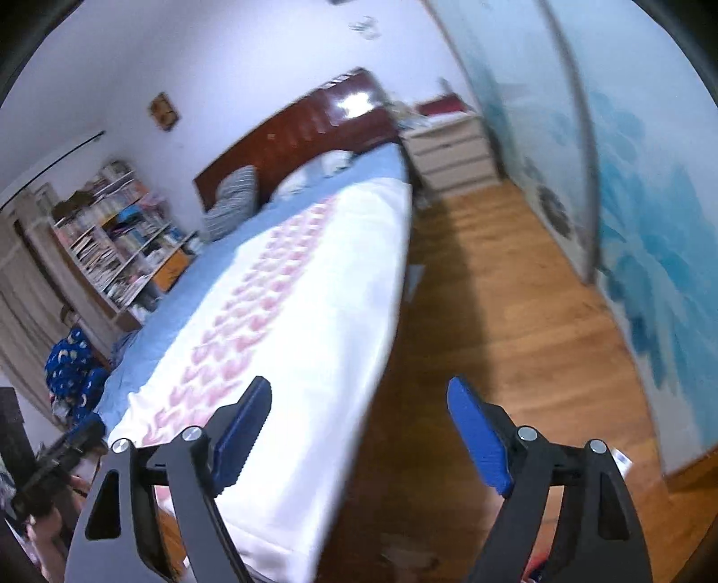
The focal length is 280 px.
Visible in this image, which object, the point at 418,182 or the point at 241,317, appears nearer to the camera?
the point at 241,317

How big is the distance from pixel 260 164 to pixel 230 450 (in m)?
2.297

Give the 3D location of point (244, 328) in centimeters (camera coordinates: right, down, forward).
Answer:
(-28.3, 5.3, 63.3)

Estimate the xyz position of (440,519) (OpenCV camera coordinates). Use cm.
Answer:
(20.5, 54.5, 52.9)

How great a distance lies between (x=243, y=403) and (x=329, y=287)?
1.426 ft

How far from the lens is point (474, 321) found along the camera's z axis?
0.938 m

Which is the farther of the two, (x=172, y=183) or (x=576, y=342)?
(x=172, y=183)

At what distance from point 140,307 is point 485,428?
256.6 centimetres

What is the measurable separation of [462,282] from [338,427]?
94.6cm

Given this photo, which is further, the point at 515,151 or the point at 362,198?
the point at 515,151

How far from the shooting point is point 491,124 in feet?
4.381

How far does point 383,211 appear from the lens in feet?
2.448

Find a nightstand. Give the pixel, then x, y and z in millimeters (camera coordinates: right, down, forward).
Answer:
[453,153], at (573, -941, 1436)

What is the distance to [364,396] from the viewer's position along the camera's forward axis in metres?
0.332

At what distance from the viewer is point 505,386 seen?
2.342 feet

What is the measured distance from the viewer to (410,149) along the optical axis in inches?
57.79

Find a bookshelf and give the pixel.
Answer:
[121,238]

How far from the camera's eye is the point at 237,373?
1.528 feet

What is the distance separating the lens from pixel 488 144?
1.357 m
